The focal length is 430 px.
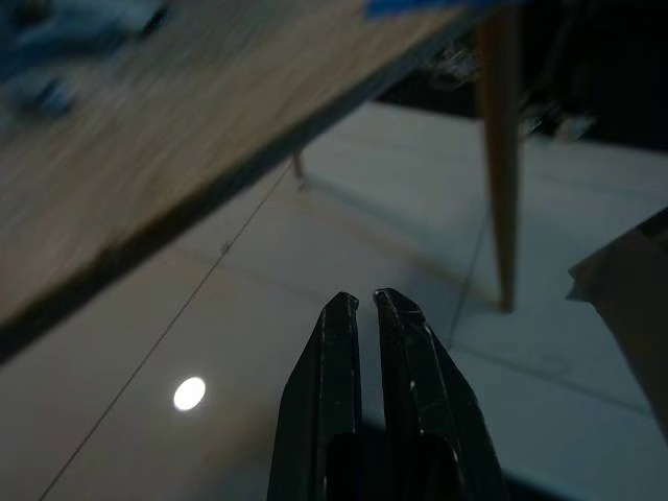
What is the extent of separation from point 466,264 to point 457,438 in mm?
884

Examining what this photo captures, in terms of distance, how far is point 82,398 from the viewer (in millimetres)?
802

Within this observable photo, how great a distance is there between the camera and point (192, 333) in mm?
862

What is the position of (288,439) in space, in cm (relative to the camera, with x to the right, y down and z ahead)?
(-0.8, 3.0, 6.7)

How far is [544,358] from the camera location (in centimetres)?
78.8

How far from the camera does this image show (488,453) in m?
0.064

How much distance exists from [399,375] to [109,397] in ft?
2.910

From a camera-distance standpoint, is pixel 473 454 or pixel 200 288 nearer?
pixel 473 454

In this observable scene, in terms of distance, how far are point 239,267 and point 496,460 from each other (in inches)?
36.36

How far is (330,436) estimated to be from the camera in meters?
0.065

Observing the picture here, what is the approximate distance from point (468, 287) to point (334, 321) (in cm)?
83.9

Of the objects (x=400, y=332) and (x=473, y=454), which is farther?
(x=400, y=332)

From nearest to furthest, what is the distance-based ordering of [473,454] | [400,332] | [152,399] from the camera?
[473,454], [400,332], [152,399]

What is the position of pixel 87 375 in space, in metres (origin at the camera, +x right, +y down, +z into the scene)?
(-0.492, 0.247, 0.827)

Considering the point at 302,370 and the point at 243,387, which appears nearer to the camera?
the point at 302,370

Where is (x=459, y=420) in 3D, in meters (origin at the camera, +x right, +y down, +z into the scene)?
(0.020, 0.027, 0.067)

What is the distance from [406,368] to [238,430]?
0.780 meters

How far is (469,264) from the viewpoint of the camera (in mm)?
910

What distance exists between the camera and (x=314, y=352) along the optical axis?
83 mm

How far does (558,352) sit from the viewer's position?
0.792 m

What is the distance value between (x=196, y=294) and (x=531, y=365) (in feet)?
2.272

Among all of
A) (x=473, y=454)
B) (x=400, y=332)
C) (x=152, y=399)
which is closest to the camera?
(x=473, y=454)

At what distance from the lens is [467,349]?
2.640ft
